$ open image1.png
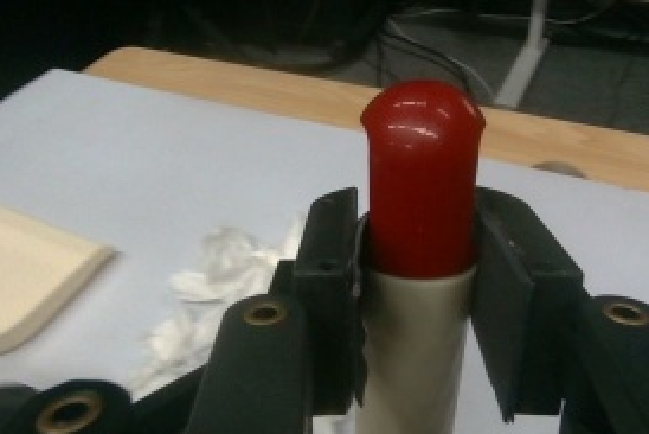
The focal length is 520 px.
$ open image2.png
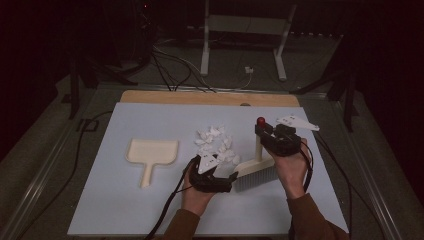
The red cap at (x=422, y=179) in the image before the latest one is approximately 17 mm in width.
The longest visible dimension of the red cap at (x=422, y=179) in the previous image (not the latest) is 33 mm.
